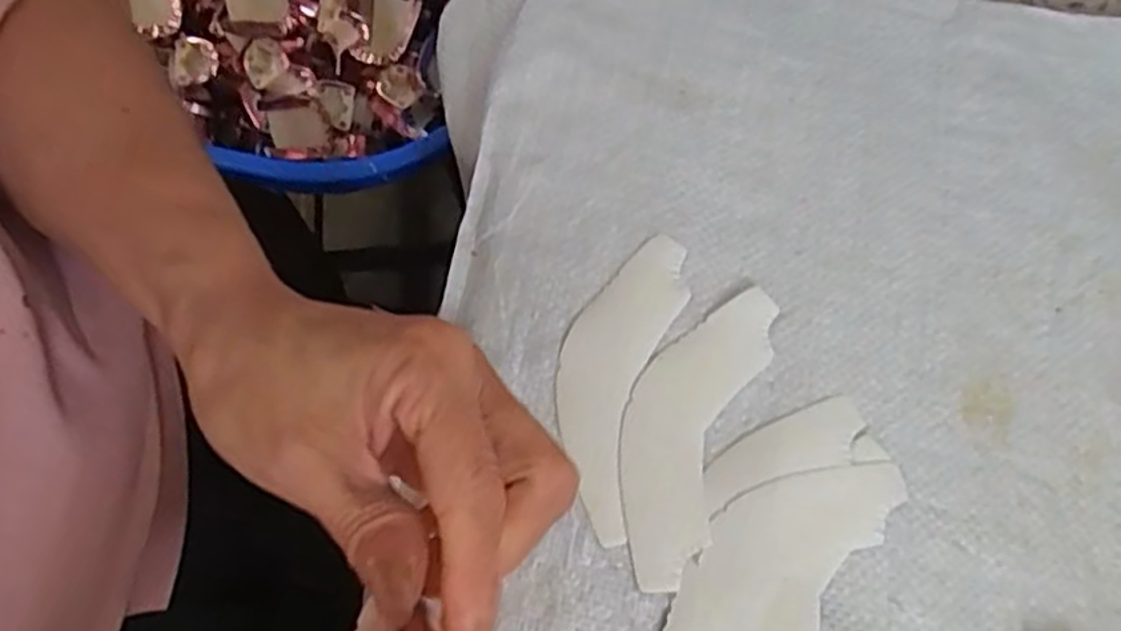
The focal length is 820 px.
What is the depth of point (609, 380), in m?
0.304
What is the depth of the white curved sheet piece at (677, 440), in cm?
30.1
